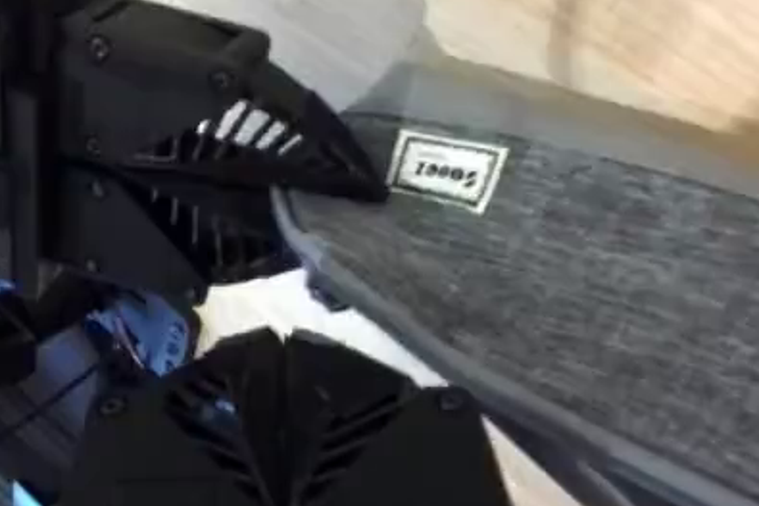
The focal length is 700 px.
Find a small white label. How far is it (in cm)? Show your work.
Pixel: (446, 168)
Endpoints: (437, 199), (455, 138)
Span in the image = sqrt((455 - 437)**2 + (199 - 138)**2) = 64 px
Physical span ~ 2.0 cm
Depth = focal length * physical span / span in the image = 700 * 2.0 / 64 = 21.9 cm
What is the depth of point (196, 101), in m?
0.195
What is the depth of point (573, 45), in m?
0.218
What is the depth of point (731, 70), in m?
0.196
